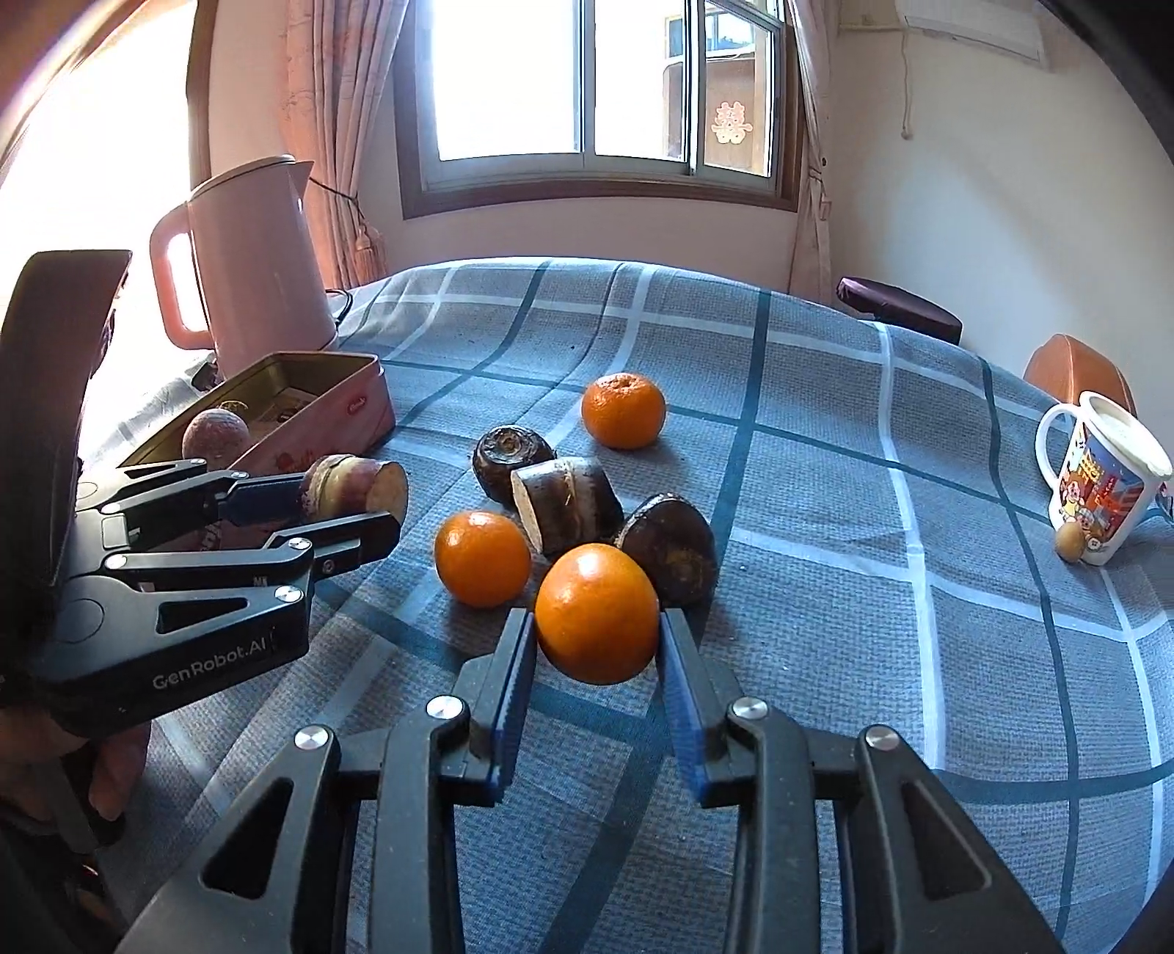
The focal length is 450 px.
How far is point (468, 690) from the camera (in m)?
0.087
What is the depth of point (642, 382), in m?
0.243
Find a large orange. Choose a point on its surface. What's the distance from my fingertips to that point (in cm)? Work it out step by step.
Where the fingertips would meet: at (595, 629), depth ≈ 12.9 cm
Large orange: at (596, 610), depth ≈ 10.8 cm
Forward = object depth - fingertip depth = 10.8 - 12.9 = -2.1 cm
Right of the fingertips ≈ 0.0 cm
Down from the fingertips ≈ -1.1 cm
Distance = √(forward² + right² + down²) = √((-2.1)² + 0.0² + (-1.1)²) = 2.4 cm
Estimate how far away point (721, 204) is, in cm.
148.0
